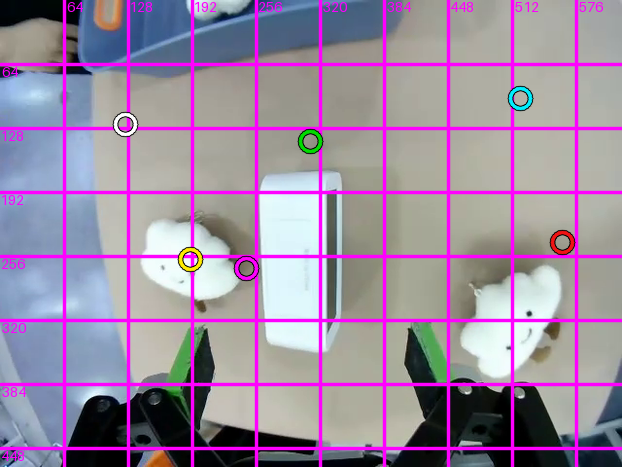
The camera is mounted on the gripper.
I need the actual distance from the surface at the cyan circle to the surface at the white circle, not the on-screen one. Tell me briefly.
Approximately 394 millimeters.

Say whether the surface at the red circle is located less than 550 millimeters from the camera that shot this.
yep

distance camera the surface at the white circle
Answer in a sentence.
I'd estimate 339 millimeters.

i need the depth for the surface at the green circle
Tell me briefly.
297 millimeters or so.

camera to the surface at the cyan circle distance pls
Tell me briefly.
Approximately 246 millimeters.

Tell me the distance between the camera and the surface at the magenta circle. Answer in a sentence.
It's about 336 millimeters away.

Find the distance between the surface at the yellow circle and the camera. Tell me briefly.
298 millimeters from the camera.

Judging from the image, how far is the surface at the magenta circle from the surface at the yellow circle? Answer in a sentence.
It's about 59 millimeters.

